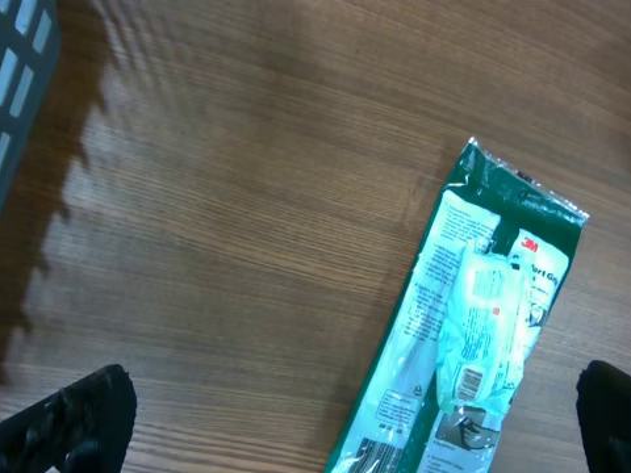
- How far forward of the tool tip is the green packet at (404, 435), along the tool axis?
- 147 mm
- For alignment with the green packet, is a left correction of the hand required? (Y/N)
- N
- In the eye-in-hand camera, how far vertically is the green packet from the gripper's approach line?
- 198 mm down
